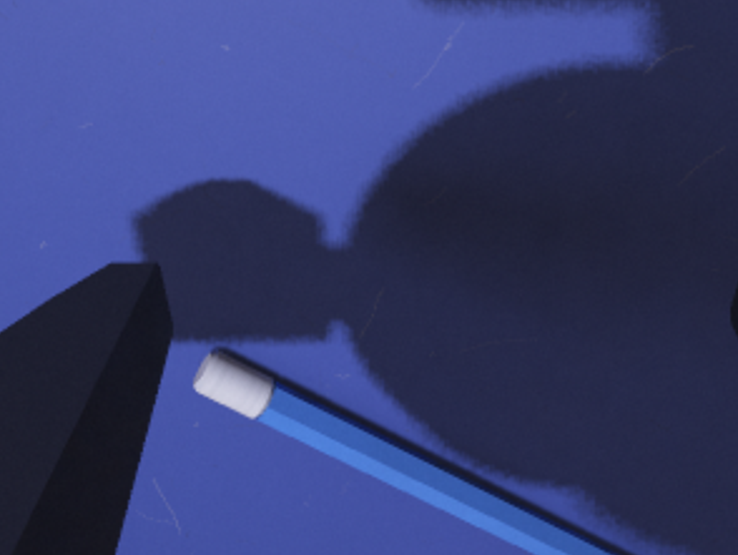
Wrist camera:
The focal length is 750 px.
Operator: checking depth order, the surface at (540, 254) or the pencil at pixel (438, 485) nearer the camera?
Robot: the surface at (540, 254)
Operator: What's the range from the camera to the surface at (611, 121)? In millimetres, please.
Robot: 126 millimeters
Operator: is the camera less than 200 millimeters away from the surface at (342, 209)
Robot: yes
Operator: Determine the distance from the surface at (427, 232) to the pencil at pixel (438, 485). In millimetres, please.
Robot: 63 millimeters
